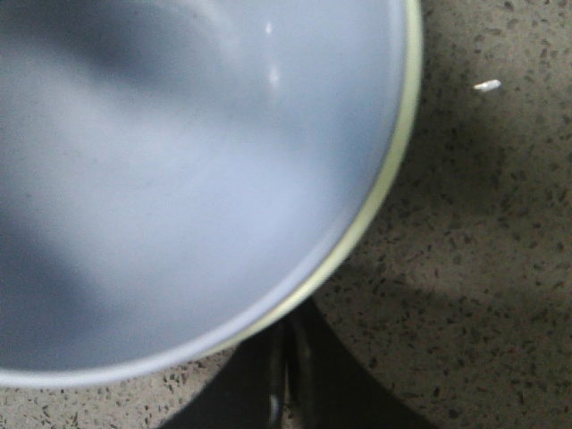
Input: what depth is the spot at pixel (210, 372) at
Output: Somewhere near 0.148 m.
Input: How far does the spot at pixel (211, 225) lie from the point of view of this shot?
Output: That's 0.129 m.
Input: I want to know how far the spot at pixel (210, 362) is from the camera.
Output: Close to 0.148 m.
Input: distance camera the spot at pixel (154, 412)
Output: Somewhere near 0.151 m.
Input: How far is the spot at pixel (211, 225) located from the spot at pixel (449, 402)?
Output: It's about 0.088 m.
